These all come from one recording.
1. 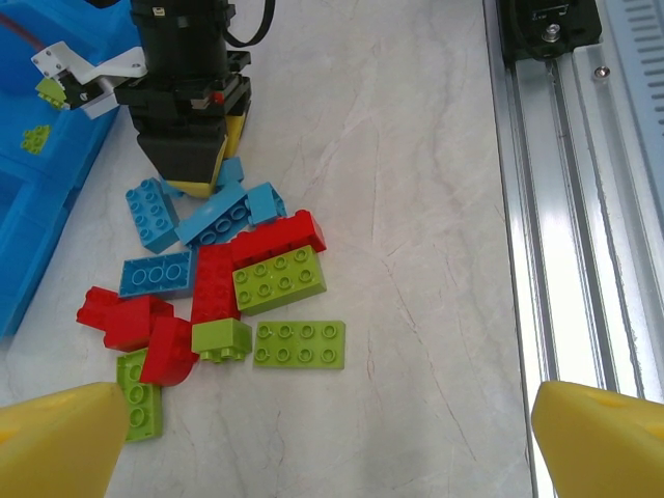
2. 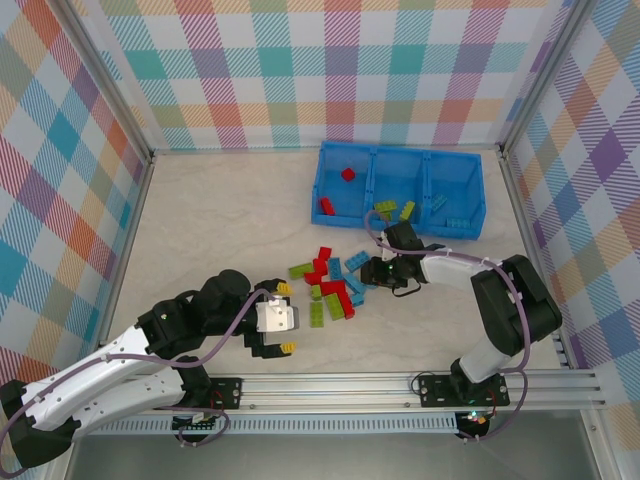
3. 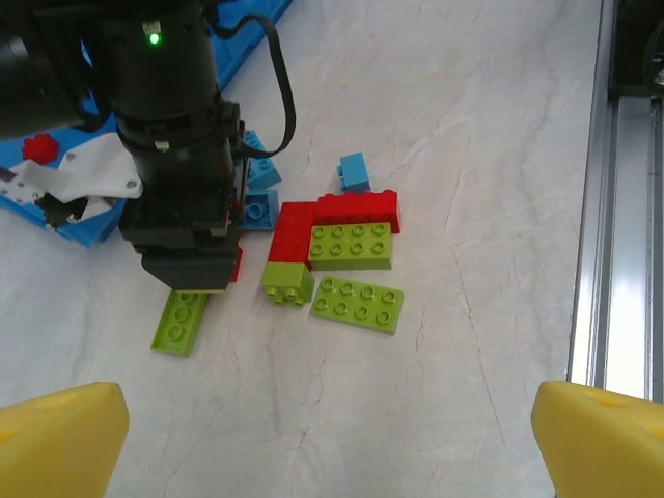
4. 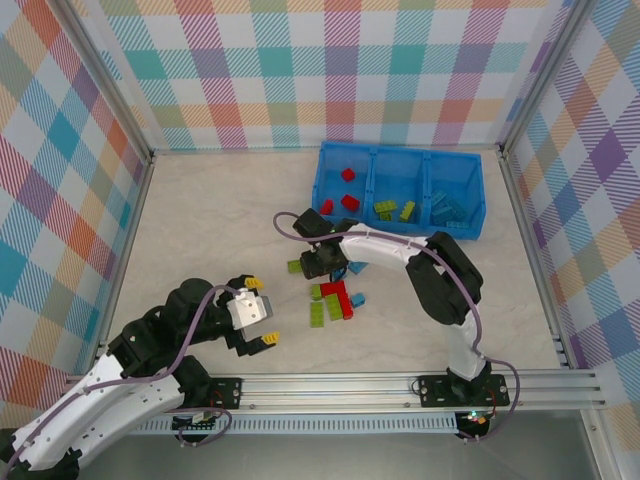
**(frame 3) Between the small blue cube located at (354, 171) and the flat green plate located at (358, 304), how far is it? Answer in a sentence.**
Between the flat green plate located at (358, 304) and the small blue cube located at (354, 171), the distance is 109mm.

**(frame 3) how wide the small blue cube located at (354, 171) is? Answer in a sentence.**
The physical width of the small blue cube located at (354, 171) comes out to 23mm.

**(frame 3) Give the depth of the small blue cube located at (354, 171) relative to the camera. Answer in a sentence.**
Along the camera's viewing axis, the small blue cube located at (354, 171) is 333mm out.

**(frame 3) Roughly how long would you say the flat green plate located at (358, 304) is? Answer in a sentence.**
The estimated length of the flat green plate located at (358, 304) is 63mm.

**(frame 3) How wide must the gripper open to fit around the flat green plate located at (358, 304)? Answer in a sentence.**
Measured across, the flat green plate located at (358, 304) comes to 31mm.

